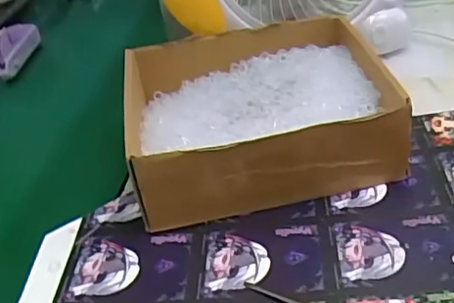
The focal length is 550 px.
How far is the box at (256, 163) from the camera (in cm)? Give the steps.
Endpoints: (124, 154), (408, 96)
Real size ≈ 24.5 cm
Size in the image = √((408 − 124)² + (154 − 96)²) = 290 px
Distance from the camera = focal length × real size ÷ size in the image = 550 × 24.5 ÷ 290 = 46.5 cm
